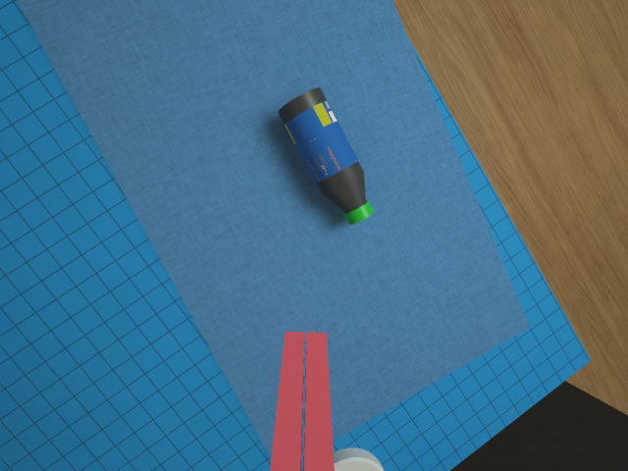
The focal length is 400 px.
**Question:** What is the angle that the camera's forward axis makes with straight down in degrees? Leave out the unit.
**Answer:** 10

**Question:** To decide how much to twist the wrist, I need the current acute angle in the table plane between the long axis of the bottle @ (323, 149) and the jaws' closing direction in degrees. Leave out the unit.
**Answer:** 59

